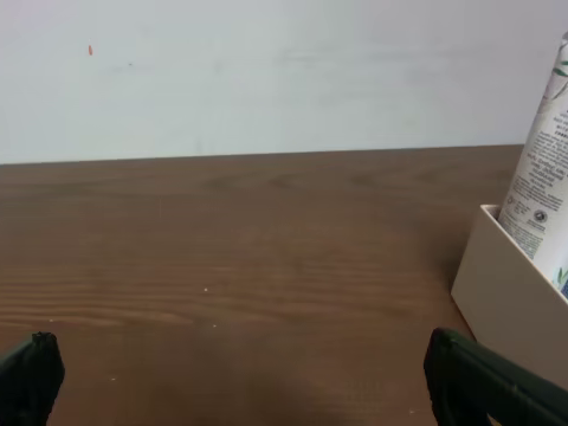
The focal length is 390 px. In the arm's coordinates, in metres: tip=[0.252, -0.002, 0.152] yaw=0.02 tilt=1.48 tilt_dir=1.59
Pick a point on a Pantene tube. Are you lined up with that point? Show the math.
Pantene tube: at (555, 206)
Spot straight below the gripper: below the picture
Offset right in the picture ≈ 0.194 m
Offset up in the picture ≈ 0.134 m
Picture right, in the arm's axes = (cos(yaw), sin(yaw)) = (cos(0.02), sin(0.02)) = (1.000, 0.020)
Picture up, in the arm's axes = (-sin(yaw), cos(yaw)) = (-0.020, 1.000)
Move = offset right * picture right + offset up * picture up = 0.194 * (1.000, 0.020) + 0.134 * (-0.020, 1.000) = (0.191, 0.138) m
Target = tip + move = (0.252, -0.002) + (0.191, 0.138) = (0.443, 0.136) m
Length of the move = sqrt(0.191^2 + 0.138^2) = 0.236 m
Lined up (within 0.02 m)? 0.236 >= 0.02, so no
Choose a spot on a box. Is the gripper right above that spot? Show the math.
Box: at (527, 323)
Spot straight below the gripper: below the picture
Offset right in the picture ≈ 0.177 m
Offset up in the picture ≈ 0.098 m
Picture right, in the arm's axes = (cos(yaw), sin(yaw)) = (cos(0.02), sin(0.02)) = (1.000, 0.020)
Picture up, in the arm's axes = (-sin(yaw), cos(yaw)) = (-0.020, 1.000)
Move = offset right * picture right + offset up * picture up = 0.177 * (1.000, 0.020) + 0.098 * (-0.020, 1.000) = (0.175, 0.102) m
Target = tip + move = (0.252, -0.002) + (0.175, 0.102) = (0.427, 0.100) m
Length of the move = sqrt(0.175^2 + 0.102^2) = 0.203 m
Lined up (within 0.02 m)? 0.203 >= 0.02, so no
